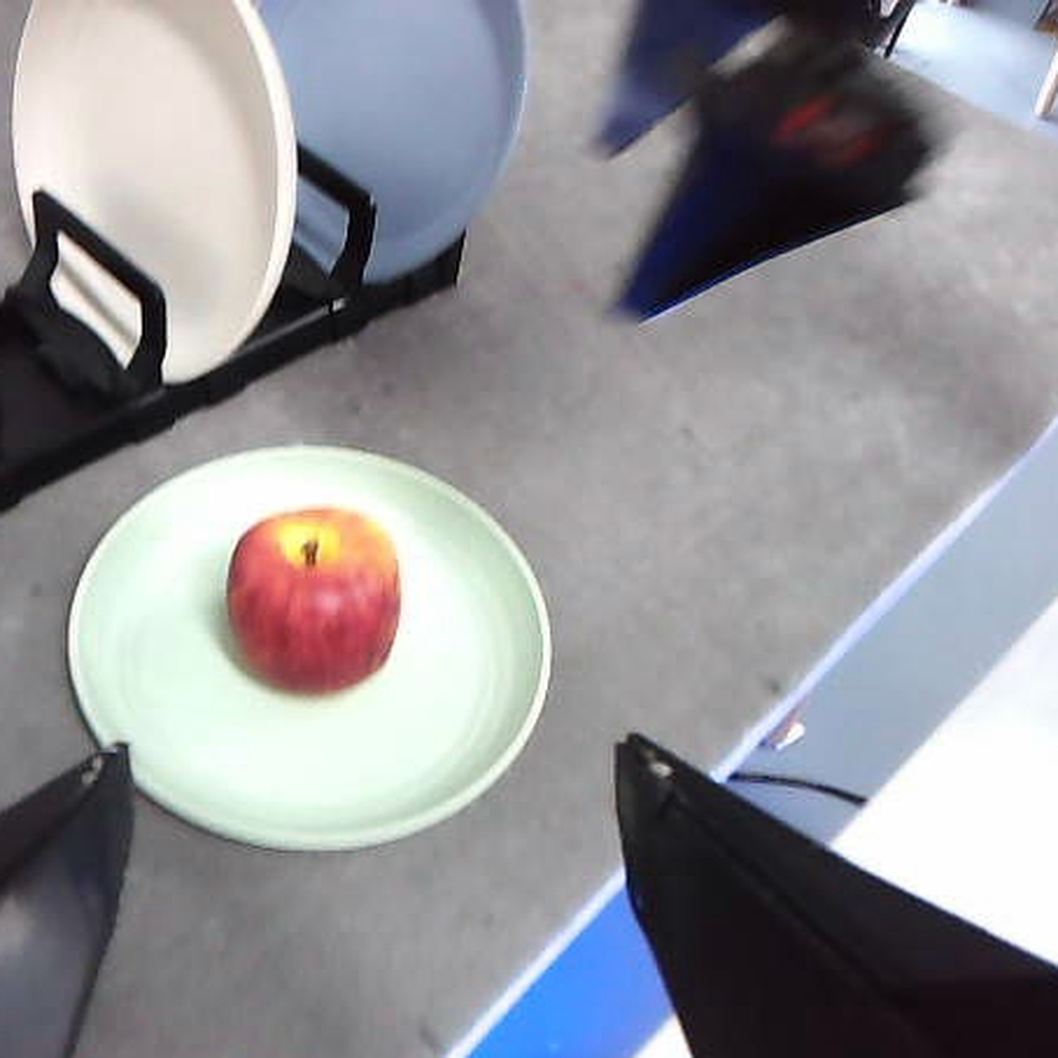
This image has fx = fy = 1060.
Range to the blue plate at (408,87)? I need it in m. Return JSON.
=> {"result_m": 0.567}
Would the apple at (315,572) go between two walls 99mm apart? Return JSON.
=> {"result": true}
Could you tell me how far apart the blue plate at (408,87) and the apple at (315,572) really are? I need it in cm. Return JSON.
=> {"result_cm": 31.0}
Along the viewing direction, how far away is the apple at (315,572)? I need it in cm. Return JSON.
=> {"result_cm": 40.0}
